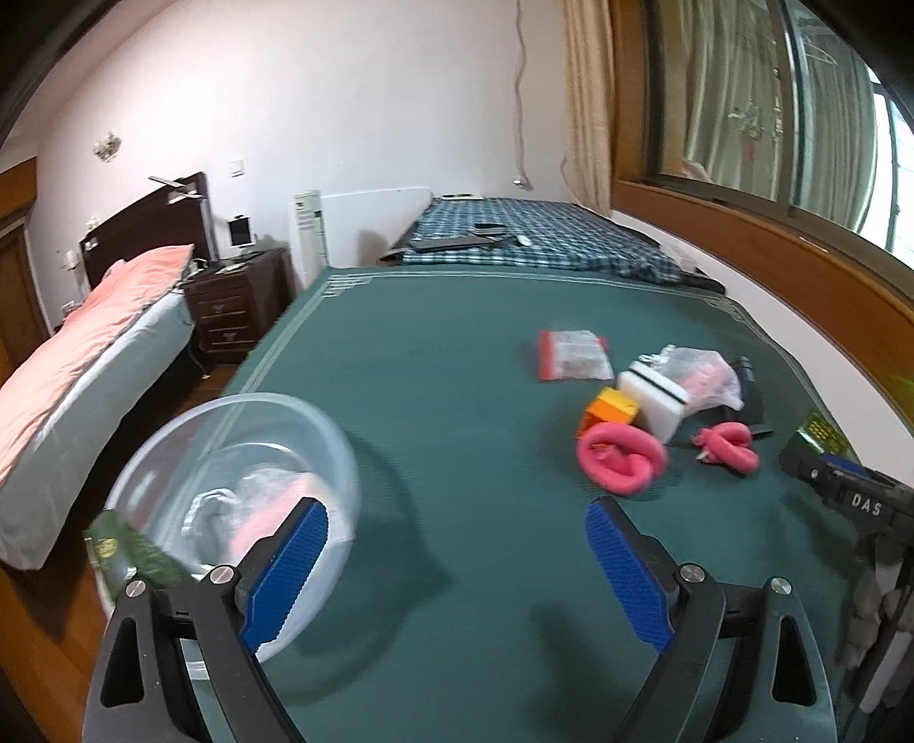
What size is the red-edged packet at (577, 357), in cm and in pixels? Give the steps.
True size ~ 6.7 cm
Edge pixels: (538, 357), (608, 357)
Apparent size = 608 - 538 = 70 px
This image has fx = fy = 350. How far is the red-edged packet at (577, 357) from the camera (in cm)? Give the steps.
Depth = focal length * true size / apparent size = 350 * 6.7 / 70 = 33.5 cm
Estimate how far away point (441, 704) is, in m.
0.128
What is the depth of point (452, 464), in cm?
24.9
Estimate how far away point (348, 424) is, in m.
0.281
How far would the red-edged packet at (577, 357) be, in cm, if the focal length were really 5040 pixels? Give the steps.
Depth = focal length * true size / apparent size = 5040 * 6.7 / 70 = 482.4 cm
